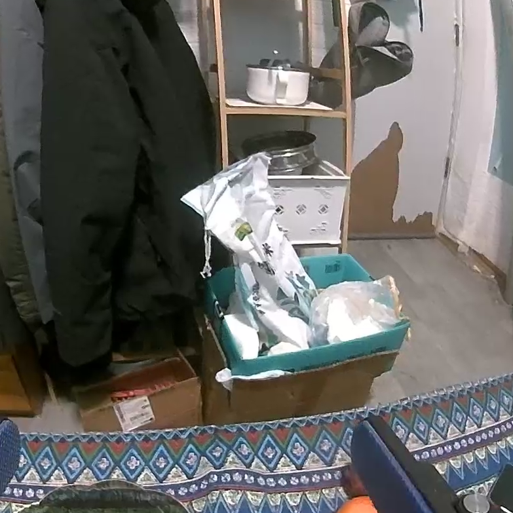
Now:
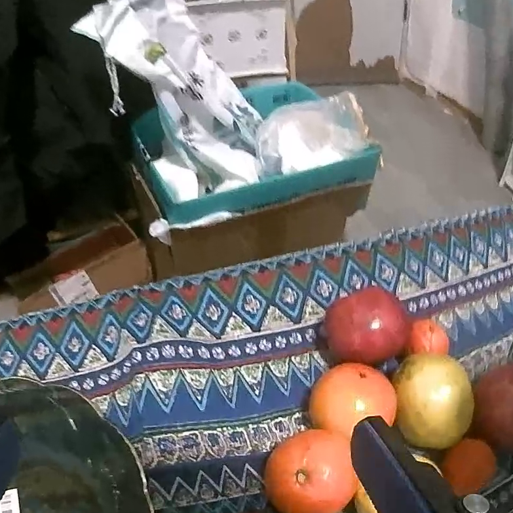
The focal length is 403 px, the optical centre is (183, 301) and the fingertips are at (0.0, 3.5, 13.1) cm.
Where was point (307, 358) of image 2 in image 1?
[334, 491]
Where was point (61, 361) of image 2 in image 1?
[149, 473]
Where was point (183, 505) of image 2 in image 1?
out of view
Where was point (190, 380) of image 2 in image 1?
[250, 499]
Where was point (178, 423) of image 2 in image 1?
out of view
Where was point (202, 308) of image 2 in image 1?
[261, 449]
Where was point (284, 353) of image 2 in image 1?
[318, 486]
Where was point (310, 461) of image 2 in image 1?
out of view
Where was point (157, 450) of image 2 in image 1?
out of view
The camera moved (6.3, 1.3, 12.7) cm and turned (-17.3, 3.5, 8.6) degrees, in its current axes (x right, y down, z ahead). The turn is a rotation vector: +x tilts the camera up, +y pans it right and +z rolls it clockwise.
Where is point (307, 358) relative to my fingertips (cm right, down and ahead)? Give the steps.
Match in image 1: (334, 491)
Lens distortion: too large to triangulate
Depth by eye: about 33.2 cm
Right of the camera: about 10.7 cm
Down from the camera: about 4.9 cm
Offset = (right, down, depth) - fingertips = (10.7, 4.9, 33.2) - (0.0, 3.5, 13.1) = (10.7, 1.4, 20.1) cm
If I closed now, would that point be between the fingertips? no
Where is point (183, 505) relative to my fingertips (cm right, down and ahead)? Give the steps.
Match in image 1: out of view, so can't triangulate
Depth by eye: about 24.9 cm
Right of the camera: about 0.0 cm
Down from the camera: about 13.9 cm
Offset = (right, down, depth) - fingertips = (0.0, 13.9, 24.9) - (0.0, 3.5, 13.1) = (0.0, 10.4, 11.8) cm
If I closed now, would that point be between the fingertips? no
